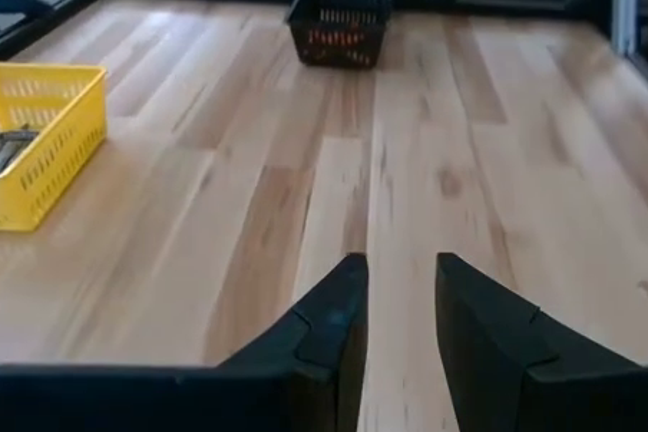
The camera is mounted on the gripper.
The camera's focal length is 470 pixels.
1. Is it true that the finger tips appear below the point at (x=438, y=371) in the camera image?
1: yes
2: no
2
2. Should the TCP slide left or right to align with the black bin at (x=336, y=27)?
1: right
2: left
2
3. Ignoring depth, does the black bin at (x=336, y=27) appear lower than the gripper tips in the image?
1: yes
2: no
2
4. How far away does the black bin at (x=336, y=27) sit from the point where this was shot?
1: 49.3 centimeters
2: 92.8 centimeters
1
